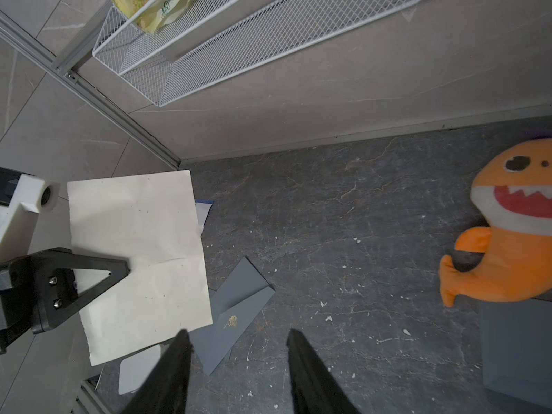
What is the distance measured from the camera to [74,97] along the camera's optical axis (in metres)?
0.574

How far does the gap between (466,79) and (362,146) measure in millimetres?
180

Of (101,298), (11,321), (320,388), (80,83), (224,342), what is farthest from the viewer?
(80,83)

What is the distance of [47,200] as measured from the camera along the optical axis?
0.203 meters

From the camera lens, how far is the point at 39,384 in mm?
520

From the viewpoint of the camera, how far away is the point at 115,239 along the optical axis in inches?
8.93

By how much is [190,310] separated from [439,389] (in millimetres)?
347

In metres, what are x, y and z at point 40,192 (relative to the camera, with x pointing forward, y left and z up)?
(0.186, 0.220, 0.013)

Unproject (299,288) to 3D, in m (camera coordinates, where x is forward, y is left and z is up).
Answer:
(0.470, -0.043, -0.152)

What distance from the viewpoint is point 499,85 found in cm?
43.4

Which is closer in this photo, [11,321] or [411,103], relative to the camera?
[11,321]

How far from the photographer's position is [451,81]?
1.432 feet

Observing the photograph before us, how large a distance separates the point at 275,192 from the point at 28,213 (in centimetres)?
46.2

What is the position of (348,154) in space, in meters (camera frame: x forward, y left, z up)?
(0.544, -0.156, 0.109)

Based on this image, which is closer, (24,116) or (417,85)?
(417,85)

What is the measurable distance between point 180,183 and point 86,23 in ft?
1.382

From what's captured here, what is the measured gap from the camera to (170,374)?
0.216ft

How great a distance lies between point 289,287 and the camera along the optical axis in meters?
0.479

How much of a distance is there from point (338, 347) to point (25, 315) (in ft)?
1.368

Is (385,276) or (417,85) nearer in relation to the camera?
(385,276)

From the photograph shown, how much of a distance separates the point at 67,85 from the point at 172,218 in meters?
0.624

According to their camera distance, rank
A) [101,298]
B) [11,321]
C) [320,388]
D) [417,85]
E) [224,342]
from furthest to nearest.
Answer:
1. [224,342]
2. [417,85]
3. [101,298]
4. [11,321]
5. [320,388]

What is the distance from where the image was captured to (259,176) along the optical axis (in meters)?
0.632
